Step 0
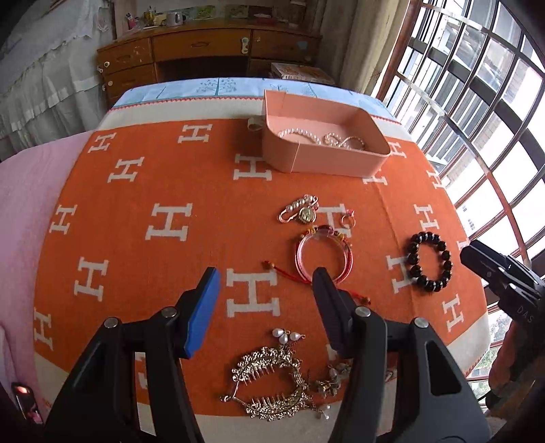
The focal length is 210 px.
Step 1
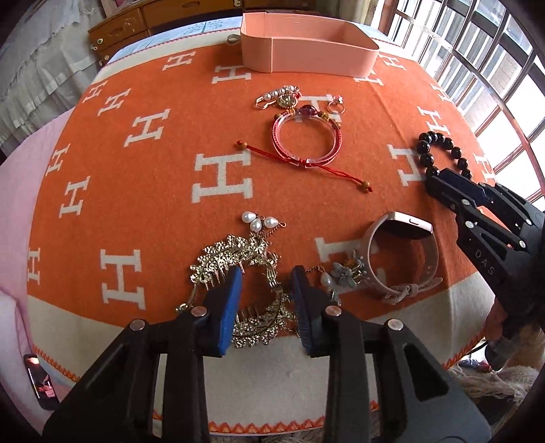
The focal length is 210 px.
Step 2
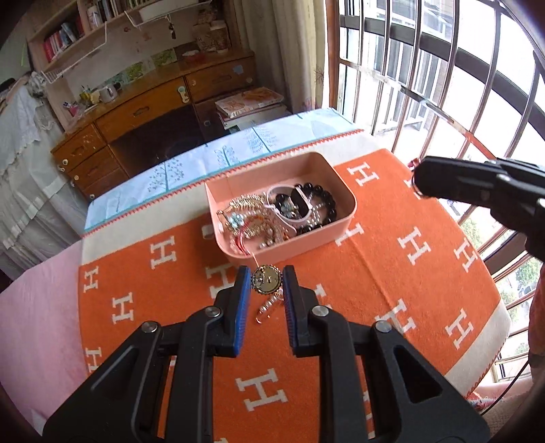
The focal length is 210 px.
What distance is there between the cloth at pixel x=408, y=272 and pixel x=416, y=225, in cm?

~8.3cm

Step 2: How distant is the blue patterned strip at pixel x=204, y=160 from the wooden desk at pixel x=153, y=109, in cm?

~76.0cm

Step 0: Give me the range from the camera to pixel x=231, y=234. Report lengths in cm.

~20.9cm

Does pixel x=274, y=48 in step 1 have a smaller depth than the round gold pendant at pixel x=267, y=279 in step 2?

no

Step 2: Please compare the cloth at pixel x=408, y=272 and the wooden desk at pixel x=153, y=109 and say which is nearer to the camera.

the cloth

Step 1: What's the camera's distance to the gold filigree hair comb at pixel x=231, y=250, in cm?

~13.8cm

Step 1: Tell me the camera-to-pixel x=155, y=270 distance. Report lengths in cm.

~13.4cm

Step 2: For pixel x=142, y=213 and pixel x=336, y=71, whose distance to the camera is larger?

pixel x=336, y=71

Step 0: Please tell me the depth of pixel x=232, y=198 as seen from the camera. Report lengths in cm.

~23.3cm

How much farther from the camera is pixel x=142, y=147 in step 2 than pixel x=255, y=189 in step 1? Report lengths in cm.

101.6cm

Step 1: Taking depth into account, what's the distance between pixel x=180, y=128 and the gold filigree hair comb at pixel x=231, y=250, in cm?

~13.0cm

